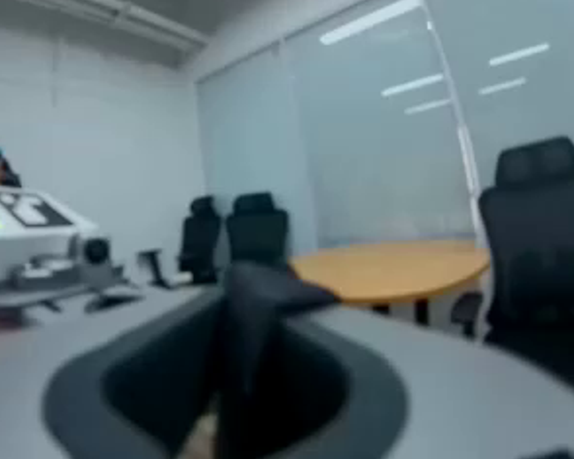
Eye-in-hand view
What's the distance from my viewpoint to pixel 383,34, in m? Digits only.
1.46
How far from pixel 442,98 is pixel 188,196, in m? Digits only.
1.93
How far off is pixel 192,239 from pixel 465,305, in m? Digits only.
1.95
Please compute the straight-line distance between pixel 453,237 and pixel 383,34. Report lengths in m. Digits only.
1.19
